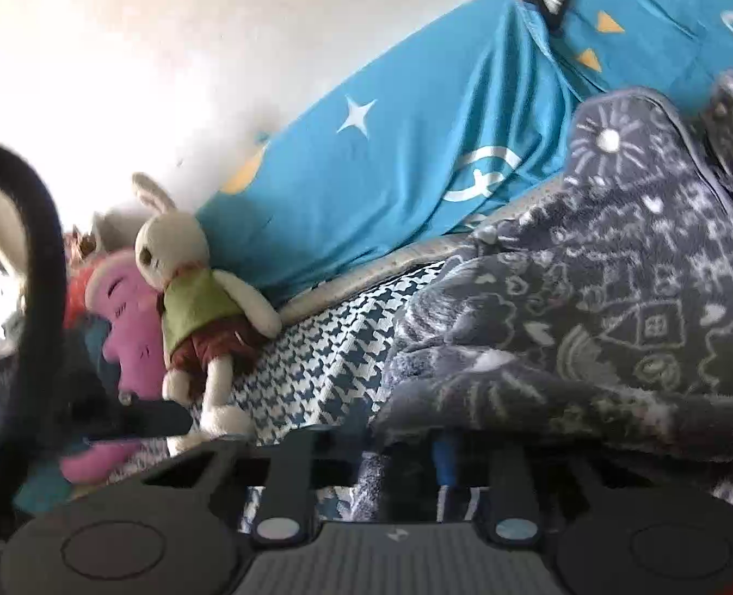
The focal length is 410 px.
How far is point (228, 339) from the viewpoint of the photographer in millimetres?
382

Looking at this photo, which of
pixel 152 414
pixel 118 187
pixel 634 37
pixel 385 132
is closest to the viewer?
pixel 152 414

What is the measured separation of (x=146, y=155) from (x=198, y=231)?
0.806ft

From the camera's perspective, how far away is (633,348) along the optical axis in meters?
0.127

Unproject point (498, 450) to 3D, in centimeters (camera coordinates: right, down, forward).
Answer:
(2.8, 3.3, 8.0)

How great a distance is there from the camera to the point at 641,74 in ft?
0.684

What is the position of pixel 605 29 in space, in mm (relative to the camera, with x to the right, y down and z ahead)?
(168, -199, 208)

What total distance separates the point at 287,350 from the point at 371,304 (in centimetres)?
10.8

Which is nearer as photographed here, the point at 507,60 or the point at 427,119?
the point at 507,60

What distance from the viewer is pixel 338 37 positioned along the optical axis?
0.374 meters

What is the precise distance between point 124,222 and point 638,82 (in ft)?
2.749

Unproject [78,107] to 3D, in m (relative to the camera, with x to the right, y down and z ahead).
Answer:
(-0.553, -0.364, 0.562)

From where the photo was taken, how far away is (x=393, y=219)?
0.366 metres

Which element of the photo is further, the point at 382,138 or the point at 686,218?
the point at 382,138

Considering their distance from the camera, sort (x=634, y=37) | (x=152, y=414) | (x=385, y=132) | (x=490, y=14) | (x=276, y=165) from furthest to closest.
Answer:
1. (x=276, y=165)
2. (x=385, y=132)
3. (x=490, y=14)
4. (x=634, y=37)
5. (x=152, y=414)

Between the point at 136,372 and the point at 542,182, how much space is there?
50.6 centimetres

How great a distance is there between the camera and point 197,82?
0.466m

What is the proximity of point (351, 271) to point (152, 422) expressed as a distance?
11.00 inches

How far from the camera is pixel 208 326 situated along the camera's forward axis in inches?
15.54

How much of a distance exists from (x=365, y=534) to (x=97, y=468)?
57.0cm

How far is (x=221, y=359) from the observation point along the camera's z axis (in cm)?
36.6

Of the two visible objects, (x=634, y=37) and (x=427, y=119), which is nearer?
(x=634, y=37)

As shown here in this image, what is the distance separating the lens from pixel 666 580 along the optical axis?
33 mm
